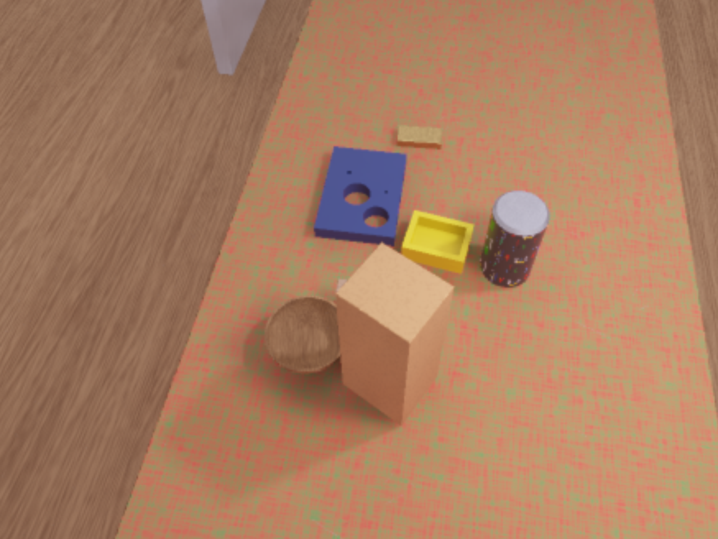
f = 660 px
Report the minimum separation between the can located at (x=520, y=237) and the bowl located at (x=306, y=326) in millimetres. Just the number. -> 190
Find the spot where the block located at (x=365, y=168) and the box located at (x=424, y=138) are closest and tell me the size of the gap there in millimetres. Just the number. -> 31
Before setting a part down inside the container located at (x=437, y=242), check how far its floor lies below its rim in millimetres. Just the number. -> 20
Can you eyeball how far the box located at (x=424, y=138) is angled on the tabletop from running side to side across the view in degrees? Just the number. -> 6
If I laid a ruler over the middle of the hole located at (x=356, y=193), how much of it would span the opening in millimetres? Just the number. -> 38
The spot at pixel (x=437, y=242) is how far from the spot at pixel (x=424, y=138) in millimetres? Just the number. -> 184
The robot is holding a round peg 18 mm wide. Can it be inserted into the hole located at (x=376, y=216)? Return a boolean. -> True
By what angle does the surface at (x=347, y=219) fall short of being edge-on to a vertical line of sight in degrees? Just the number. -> 90
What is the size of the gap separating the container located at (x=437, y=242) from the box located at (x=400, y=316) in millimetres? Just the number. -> 121
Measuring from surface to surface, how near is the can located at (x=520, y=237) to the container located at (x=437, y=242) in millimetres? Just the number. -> 19
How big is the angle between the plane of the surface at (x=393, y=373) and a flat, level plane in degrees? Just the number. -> 90
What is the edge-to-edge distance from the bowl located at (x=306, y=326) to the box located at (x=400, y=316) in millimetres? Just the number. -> 15
